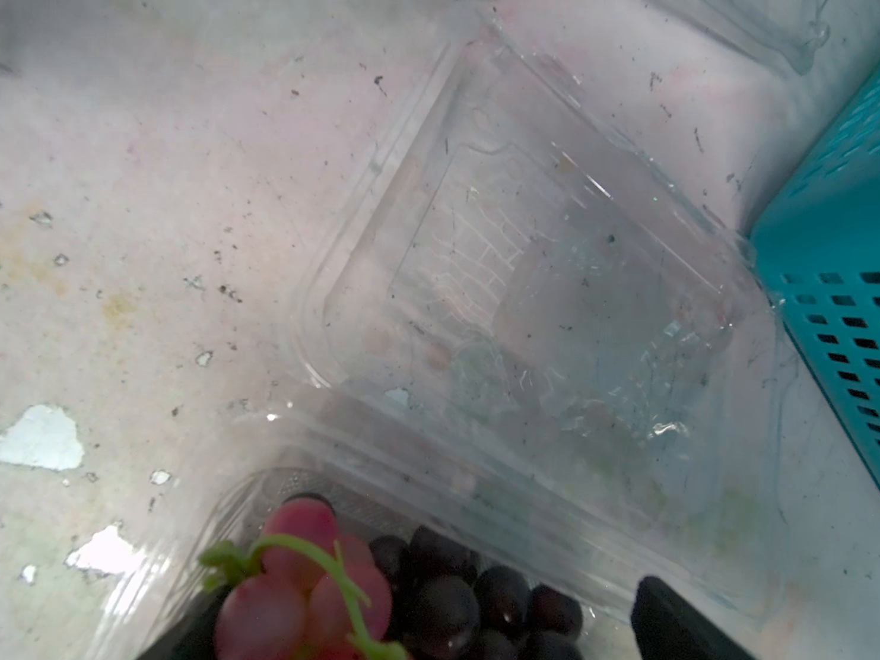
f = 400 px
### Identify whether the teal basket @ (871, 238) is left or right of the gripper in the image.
Right

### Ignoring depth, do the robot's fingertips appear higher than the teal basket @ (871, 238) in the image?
No

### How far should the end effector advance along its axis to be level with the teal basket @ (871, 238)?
7.8 centimetres

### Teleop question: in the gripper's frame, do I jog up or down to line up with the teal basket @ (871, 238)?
Up

